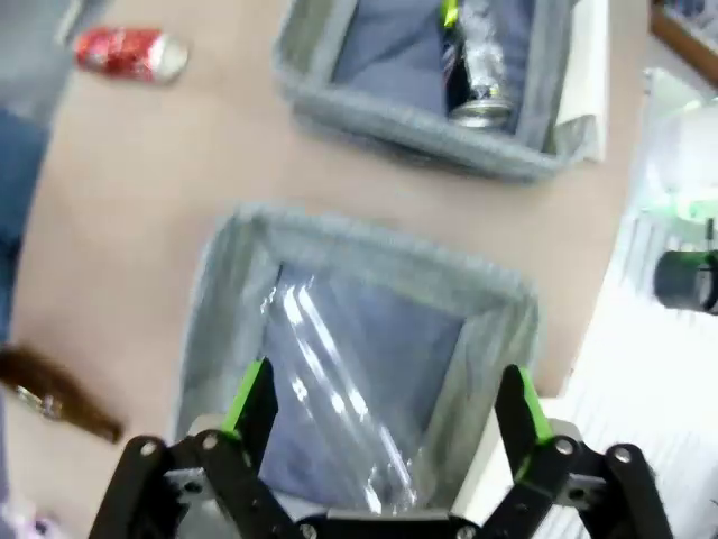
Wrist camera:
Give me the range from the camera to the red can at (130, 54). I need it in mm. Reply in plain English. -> The distance between the lens and the red can at (130, 54) is 302 mm.
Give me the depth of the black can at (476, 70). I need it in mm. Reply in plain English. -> The black can at (476, 70) is at a depth of 269 mm.
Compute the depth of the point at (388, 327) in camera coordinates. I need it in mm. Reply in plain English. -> Relative to the camera, the point at (388, 327) sits at a depth of 333 mm.
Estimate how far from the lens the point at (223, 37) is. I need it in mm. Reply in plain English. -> The range from the camera to the point at (223, 37) is 341 mm.
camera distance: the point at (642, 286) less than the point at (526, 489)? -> no
